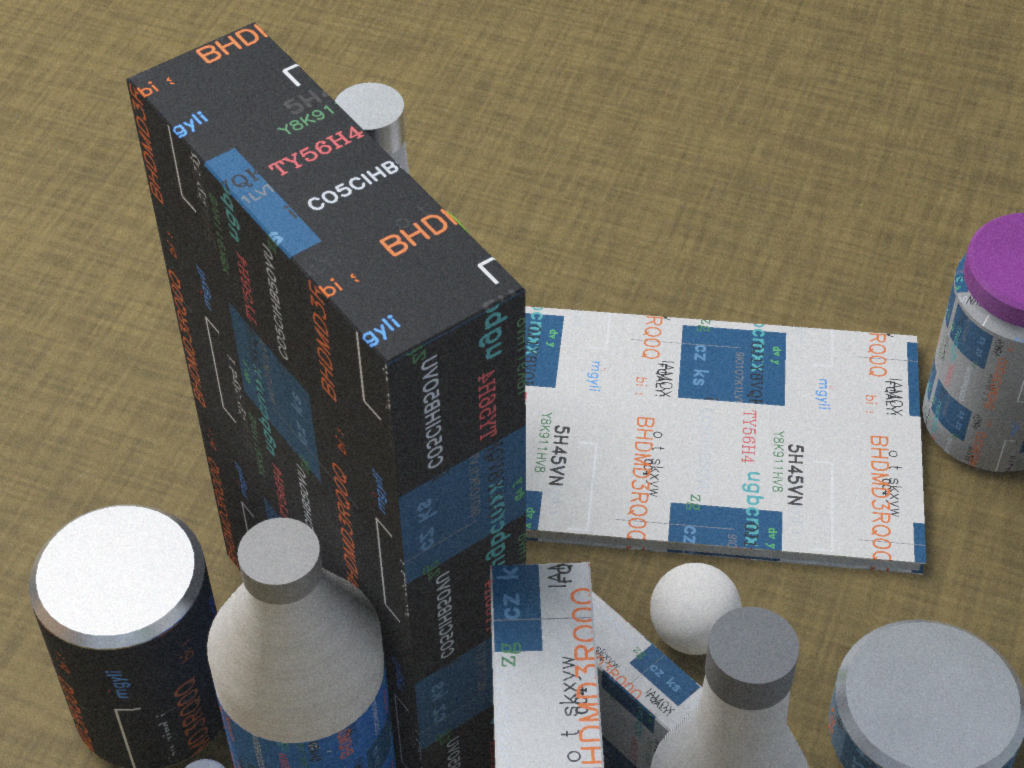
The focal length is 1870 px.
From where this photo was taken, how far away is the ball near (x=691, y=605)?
~86.0 cm
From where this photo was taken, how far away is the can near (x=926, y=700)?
~83.3 cm
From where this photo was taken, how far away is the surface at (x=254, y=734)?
~72.8 cm
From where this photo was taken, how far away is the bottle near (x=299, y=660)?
~70.2 cm
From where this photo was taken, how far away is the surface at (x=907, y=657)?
~84.7 cm
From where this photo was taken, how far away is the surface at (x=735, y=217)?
~108.0 cm
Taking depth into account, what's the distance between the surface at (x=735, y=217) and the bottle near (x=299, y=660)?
~47.5 cm
